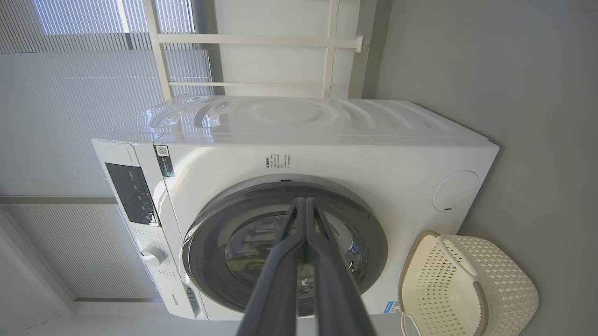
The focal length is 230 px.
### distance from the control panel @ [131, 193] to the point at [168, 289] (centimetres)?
roughly 30.2 cm

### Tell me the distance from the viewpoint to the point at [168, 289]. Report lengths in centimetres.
roughly 58.4 cm

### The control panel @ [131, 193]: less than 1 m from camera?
yes

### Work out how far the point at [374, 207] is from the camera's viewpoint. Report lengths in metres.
roughly 0.479 m

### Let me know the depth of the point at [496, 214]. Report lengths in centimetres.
roughly 45.6 cm

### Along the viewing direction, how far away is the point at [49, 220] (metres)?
roughly 1.375 m

